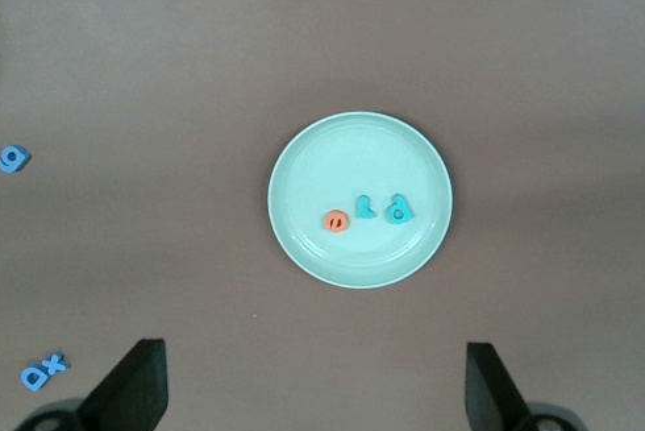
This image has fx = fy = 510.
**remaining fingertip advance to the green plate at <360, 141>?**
Approximately 39.7cm.

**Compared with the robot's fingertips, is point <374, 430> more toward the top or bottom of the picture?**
Bottom.

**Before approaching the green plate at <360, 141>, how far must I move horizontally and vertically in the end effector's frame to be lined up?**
2.0cm right and 4.3cm up.

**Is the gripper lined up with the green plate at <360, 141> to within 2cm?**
No.

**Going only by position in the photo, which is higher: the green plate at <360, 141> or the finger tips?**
The green plate at <360, 141>.

